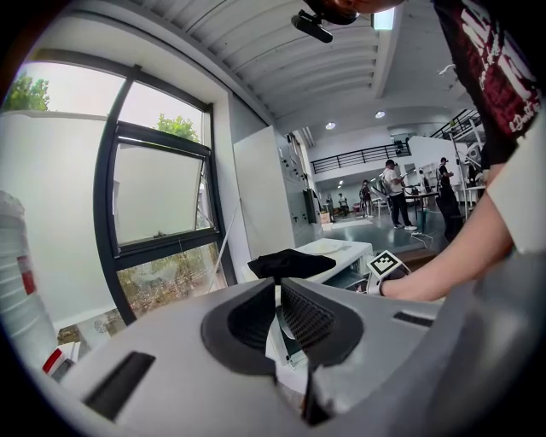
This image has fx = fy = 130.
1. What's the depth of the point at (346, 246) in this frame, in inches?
It's 16.4 in away.
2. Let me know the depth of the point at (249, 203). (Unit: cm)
103.8 cm.
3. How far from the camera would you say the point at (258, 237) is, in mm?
Somewhere near 1030 mm.
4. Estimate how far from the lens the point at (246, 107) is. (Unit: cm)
Roughly 144.3 cm from the viewpoint.
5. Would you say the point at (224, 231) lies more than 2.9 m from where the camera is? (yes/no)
no
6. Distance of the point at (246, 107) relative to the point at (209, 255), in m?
I'd say 1.941 m.
